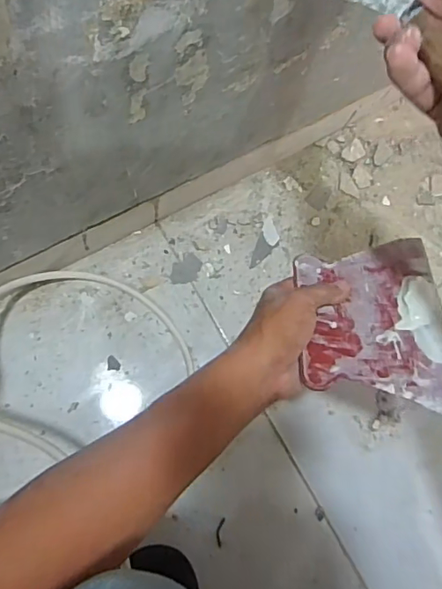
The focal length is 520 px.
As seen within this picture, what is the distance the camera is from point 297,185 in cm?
70.4

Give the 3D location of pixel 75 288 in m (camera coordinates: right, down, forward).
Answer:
(-0.182, -0.011, 0.640)

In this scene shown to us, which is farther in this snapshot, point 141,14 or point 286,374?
point 286,374

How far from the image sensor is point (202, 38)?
0.35 m

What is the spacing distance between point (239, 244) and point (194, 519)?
0.32m

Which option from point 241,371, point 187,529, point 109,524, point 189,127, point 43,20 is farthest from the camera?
point 187,529

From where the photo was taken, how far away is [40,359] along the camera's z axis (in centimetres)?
61.6

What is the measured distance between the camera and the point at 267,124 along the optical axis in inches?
21.85

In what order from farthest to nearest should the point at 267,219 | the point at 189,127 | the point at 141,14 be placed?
the point at 267,219, the point at 189,127, the point at 141,14

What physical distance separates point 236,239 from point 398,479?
338 mm

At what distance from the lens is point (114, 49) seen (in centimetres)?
31.0

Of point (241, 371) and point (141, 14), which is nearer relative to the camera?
point (141, 14)

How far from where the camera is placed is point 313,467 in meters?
0.63

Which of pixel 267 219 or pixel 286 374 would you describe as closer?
pixel 286 374

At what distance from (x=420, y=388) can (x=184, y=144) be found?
0.30 meters

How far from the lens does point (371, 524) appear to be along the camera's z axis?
0.63m

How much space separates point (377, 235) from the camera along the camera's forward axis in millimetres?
702

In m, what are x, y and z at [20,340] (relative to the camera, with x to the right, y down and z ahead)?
(-0.238, 0.051, 0.616)

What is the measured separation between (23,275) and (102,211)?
0.13 m

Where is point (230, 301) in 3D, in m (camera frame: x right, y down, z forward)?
(0.011, 0.005, 0.662)

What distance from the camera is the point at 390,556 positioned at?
0.62 meters

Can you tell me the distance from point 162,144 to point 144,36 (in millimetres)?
158

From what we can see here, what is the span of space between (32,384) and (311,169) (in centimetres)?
45.7
